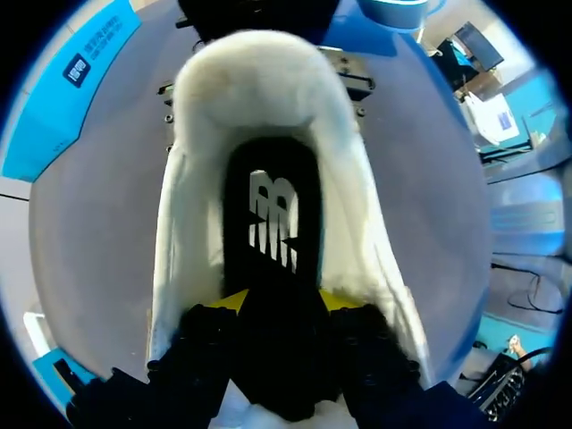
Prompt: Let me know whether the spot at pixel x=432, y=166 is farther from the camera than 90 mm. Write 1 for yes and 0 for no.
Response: 1

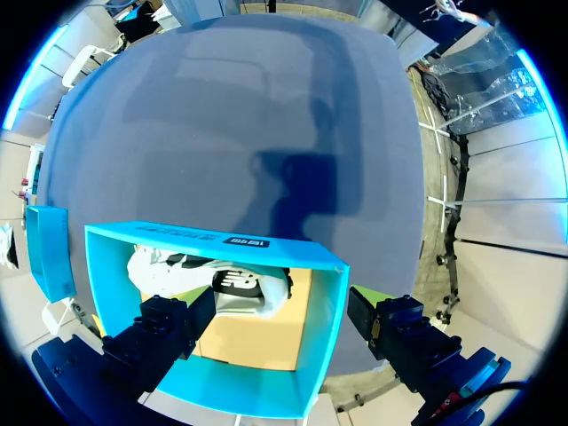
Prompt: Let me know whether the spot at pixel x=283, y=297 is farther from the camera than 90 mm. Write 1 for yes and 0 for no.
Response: 1

